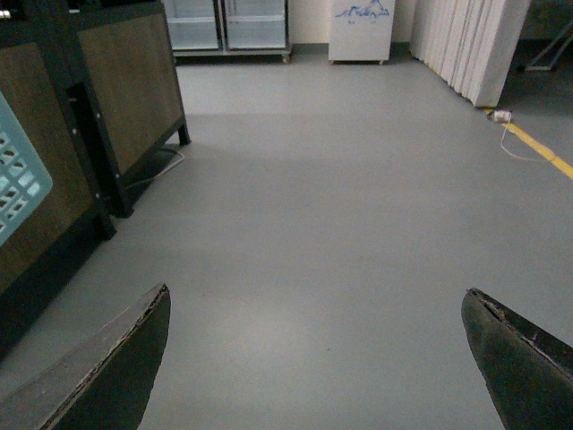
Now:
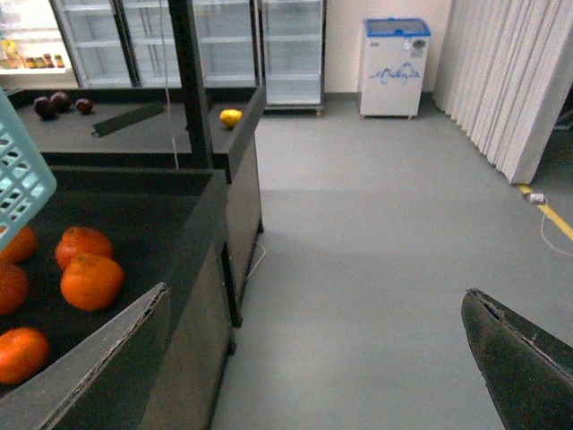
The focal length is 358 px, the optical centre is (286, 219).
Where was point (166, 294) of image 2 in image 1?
on the gripper
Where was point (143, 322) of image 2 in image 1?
on the gripper
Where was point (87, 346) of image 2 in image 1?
on the gripper
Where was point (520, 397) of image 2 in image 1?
on the gripper
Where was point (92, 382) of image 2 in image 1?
on the gripper
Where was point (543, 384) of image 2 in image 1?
on the gripper
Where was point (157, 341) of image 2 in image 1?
on the gripper
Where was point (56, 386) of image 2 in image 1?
on the gripper
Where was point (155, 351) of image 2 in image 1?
on the gripper
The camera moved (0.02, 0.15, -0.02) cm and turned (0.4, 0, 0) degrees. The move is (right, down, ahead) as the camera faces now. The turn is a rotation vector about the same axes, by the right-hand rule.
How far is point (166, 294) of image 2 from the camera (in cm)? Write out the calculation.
In image 1: it moves with the camera, so can't triangulate
Depth by eye: about 9.6 cm
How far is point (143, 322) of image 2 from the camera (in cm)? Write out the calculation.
In image 1: it moves with the camera, so can't triangulate
Depth by eye: about 8.2 cm
